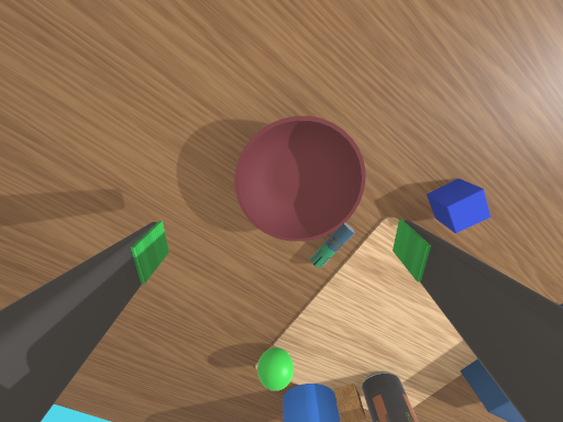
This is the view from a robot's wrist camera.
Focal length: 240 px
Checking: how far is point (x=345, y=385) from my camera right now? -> about 33.5 cm
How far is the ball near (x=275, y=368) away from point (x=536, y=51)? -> about 36.0 cm
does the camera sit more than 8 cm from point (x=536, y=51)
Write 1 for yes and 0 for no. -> 1
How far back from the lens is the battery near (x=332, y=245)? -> about 22.4 cm
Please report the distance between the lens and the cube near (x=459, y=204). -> about 19.1 cm
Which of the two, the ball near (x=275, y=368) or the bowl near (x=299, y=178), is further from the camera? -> the ball
